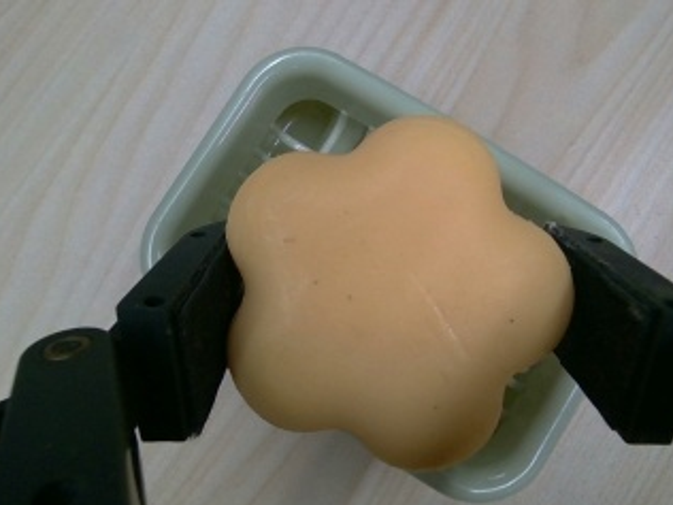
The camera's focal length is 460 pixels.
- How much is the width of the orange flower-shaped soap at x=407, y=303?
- 57 millimeters
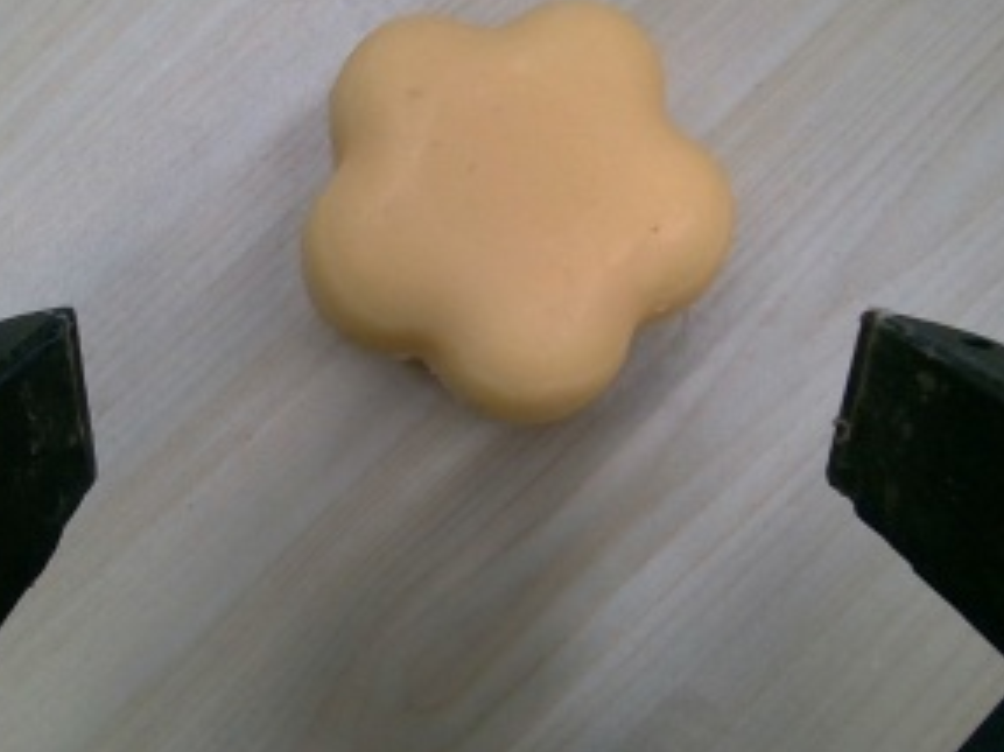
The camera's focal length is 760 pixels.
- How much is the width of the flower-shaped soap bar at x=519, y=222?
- 61 millimeters
